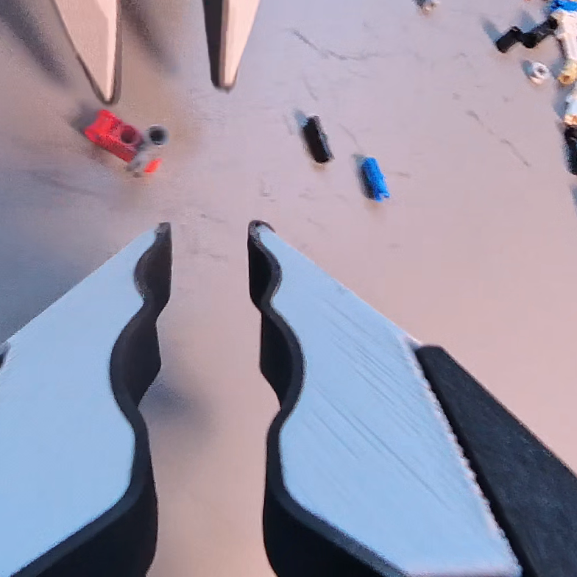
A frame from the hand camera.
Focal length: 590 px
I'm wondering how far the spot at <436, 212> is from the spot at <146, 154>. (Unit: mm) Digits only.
107
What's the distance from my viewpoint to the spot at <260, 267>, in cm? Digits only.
12.8
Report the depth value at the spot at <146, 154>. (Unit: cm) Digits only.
17.1
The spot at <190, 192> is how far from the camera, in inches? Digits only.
7.2
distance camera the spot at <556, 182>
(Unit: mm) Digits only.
250
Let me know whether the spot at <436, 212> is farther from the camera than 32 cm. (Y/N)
N
